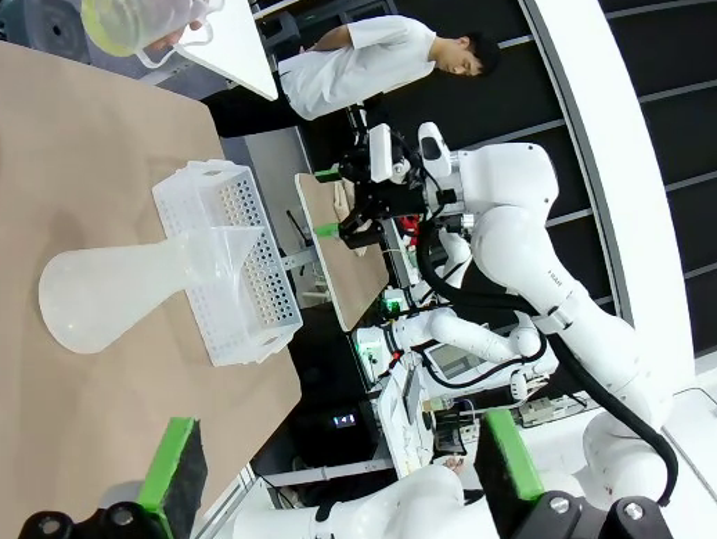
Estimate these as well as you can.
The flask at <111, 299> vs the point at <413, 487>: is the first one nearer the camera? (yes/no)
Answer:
yes
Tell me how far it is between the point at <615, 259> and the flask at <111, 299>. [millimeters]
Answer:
Straight-line distance, the point at <615, 259> to the flask at <111, 299>: 4698 millimeters.
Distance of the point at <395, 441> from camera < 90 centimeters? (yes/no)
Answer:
no
